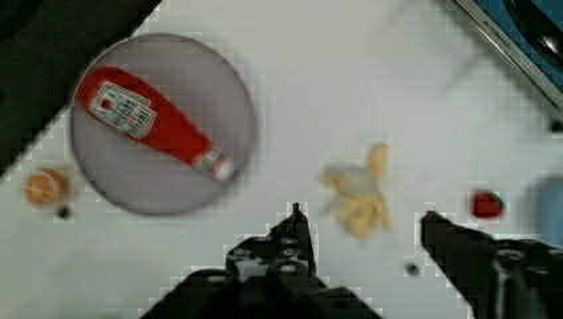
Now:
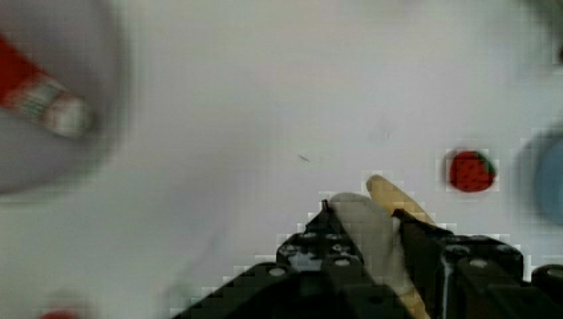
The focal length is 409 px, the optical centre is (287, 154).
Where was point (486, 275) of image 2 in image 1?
on the gripper
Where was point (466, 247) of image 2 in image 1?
on the gripper
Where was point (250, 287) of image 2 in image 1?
on the gripper
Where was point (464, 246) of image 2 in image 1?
on the gripper
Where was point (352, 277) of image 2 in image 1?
on the gripper
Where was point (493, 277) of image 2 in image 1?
on the gripper
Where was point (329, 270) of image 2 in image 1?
on the gripper
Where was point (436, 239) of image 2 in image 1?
on the gripper
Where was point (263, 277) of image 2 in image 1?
on the gripper
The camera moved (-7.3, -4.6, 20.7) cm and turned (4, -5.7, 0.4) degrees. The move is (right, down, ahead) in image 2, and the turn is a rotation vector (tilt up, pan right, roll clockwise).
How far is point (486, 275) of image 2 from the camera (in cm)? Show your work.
Match in image 1: it moves with the camera, so can't triangulate
Estimated depth ≈ 10.7 cm
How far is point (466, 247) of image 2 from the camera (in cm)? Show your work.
Match in image 1: it moves with the camera, so can't triangulate
Estimated depth ≈ 12.5 cm
